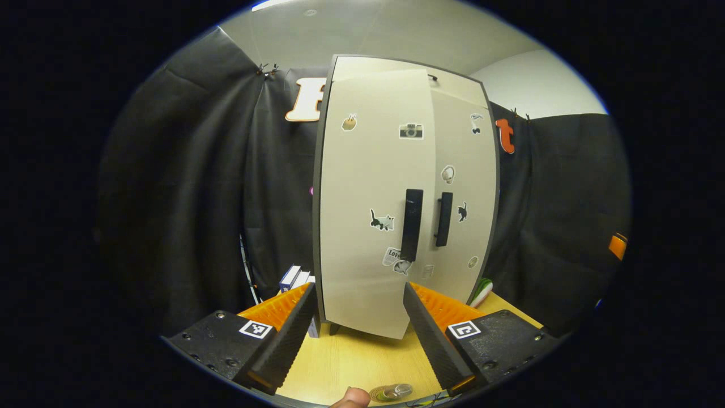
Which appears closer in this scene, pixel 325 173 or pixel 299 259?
pixel 325 173

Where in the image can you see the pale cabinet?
(396, 73)

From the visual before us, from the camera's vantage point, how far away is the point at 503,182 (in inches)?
31.00

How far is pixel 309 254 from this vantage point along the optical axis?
680 millimetres

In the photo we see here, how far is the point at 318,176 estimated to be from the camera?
0.333m

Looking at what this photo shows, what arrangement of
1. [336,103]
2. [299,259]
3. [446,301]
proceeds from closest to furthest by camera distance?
[446,301] → [336,103] → [299,259]

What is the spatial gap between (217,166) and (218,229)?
24.2cm

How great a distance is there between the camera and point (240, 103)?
1.542 ft

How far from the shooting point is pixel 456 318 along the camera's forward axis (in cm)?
7.9

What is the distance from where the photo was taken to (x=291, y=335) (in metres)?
0.072

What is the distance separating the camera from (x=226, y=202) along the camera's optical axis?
500 mm

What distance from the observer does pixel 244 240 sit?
1.922 feet

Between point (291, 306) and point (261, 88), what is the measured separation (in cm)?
93.5

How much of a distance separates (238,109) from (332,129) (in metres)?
0.510

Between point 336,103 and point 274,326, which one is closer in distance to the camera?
point 274,326

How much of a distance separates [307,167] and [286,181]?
10.1 centimetres

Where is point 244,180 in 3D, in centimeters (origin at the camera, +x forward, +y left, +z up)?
(58.2, 44.7, 11.7)

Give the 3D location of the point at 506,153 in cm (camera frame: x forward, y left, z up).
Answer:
(75.3, -82.9, 35.1)
